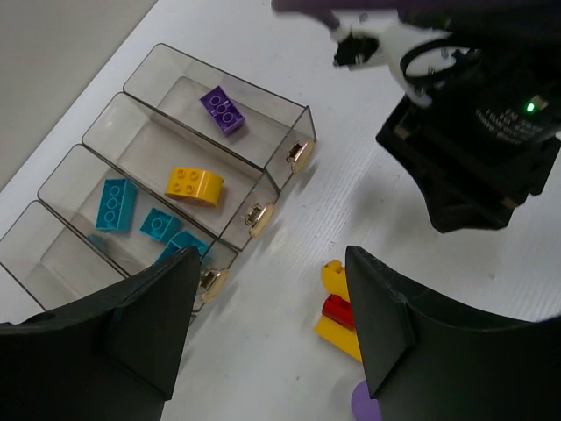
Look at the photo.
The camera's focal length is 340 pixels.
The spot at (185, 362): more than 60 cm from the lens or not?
nope
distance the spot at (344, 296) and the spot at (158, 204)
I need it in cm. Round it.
25
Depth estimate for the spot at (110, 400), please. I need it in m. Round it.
0.08
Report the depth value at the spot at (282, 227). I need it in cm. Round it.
38
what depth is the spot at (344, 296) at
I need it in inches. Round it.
12
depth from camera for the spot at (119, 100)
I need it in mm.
408
